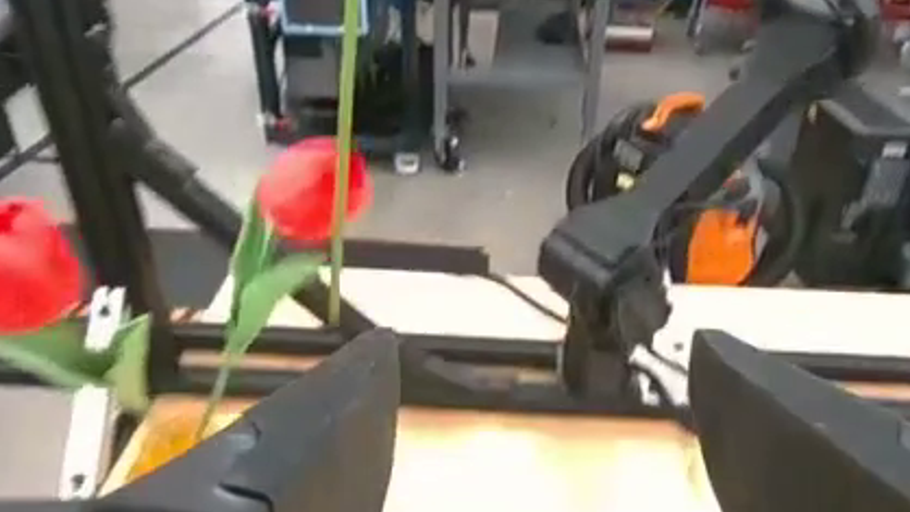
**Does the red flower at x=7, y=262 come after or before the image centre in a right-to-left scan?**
After.

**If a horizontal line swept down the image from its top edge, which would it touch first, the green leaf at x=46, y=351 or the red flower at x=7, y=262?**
The red flower.

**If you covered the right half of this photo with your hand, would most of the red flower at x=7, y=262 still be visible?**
Yes.

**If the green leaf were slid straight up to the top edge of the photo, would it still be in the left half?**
Yes.

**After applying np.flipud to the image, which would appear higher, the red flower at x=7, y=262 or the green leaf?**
The green leaf.

